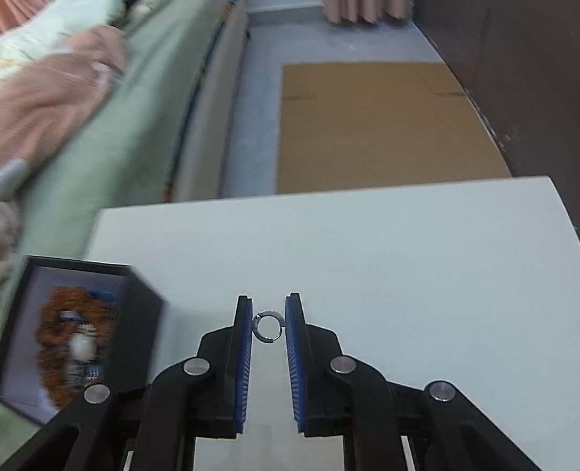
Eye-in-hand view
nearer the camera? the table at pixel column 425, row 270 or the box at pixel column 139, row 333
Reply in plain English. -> Depth-wise, of the table at pixel column 425, row 270 and the box at pixel column 139, row 333, the nearer is the box.
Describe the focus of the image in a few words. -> Sharper gripper, blurry left side and background
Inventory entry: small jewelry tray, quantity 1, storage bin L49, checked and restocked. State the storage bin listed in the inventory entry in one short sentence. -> The storage bin is L49.
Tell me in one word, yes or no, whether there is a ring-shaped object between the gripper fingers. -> Yes
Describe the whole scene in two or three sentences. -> A dark gripper with two fingers holds a small, thin ring above a white tabletop. An open black box with brown items inside sits at the left. Beyond the table are a flat brown sheet on the floor, a dark surface on the right, and pale green and pinkish fabric on the left.
